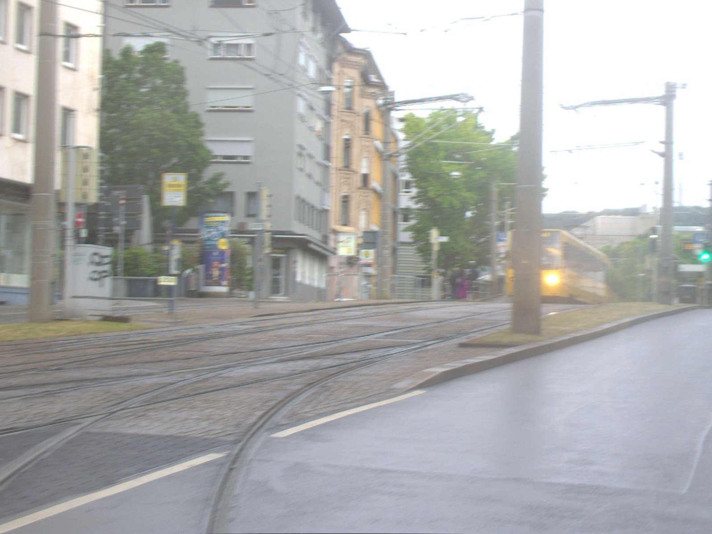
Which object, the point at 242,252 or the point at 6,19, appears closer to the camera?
the point at 6,19

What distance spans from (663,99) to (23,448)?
4449 cm

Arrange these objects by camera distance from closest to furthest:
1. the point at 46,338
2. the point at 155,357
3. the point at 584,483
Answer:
1. the point at 584,483
2. the point at 155,357
3. the point at 46,338

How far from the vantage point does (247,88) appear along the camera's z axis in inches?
3090

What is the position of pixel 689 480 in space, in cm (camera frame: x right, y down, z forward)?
(237, 151, 1092)

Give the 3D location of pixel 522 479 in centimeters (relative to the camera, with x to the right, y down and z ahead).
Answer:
(115, 146, 1057)

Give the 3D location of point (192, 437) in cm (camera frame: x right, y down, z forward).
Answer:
(-131, 136, 1225)

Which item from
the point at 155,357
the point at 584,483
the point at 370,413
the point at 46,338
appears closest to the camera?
the point at 584,483

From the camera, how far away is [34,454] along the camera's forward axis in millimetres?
11072

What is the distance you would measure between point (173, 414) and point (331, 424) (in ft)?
4.85

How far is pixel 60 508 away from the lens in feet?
28.7

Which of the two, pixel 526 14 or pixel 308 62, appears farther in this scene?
pixel 308 62

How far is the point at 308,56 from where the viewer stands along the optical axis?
257 ft

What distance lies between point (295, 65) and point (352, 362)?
58.7m

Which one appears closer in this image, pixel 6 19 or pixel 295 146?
pixel 6 19

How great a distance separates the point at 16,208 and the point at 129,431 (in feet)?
119

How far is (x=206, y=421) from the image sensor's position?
13.2 m

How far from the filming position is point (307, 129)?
3074 inches

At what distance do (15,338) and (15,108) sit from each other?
2183cm

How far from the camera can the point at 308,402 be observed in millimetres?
15251

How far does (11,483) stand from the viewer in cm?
968

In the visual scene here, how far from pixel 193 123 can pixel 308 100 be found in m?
8.34

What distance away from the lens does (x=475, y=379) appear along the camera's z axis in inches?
732
